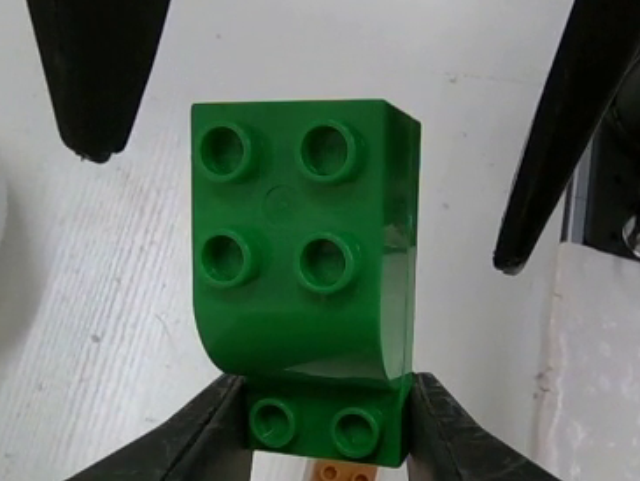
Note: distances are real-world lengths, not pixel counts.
Distance of the spot at pixel (x=546, y=164) relative to the spot at pixel (x=234, y=178)?
Answer: 46 mm
Which sits closer to the camera, the spot at pixel (x=472, y=373) or the spot at pixel (x=358, y=232), in this frame?
Answer: the spot at pixel (x=358, y=232)
Give me the depth of the spot at pixel (x=111, y=83).
Answer: 114 mm
The spot at pixel (x=546, y=164) and the spot at pixel (x=586, y=422): which of them is farther from the lens?
Answer: the spot at pixel (x=586, y=422)
